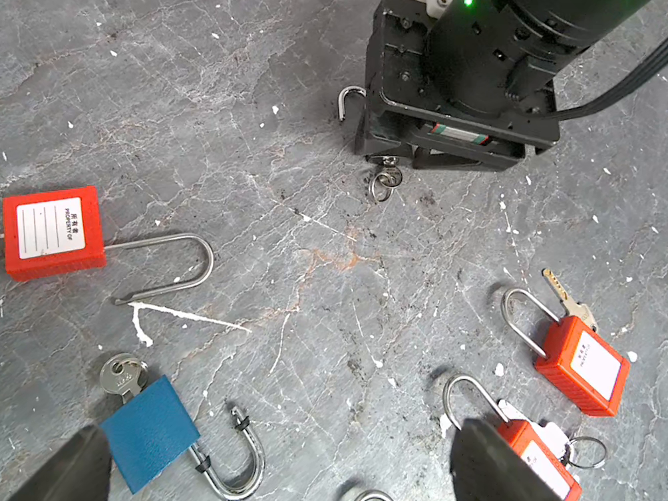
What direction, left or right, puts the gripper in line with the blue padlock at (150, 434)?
left
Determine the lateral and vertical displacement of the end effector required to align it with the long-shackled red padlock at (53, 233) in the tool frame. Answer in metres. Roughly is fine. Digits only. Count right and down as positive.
[-0.12, 0.03]
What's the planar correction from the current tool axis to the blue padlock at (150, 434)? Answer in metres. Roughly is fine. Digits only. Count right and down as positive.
[-0.06, 0.10]
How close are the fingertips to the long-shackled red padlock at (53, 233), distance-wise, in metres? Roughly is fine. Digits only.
0.18
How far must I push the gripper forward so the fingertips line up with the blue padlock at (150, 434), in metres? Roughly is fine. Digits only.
0.08
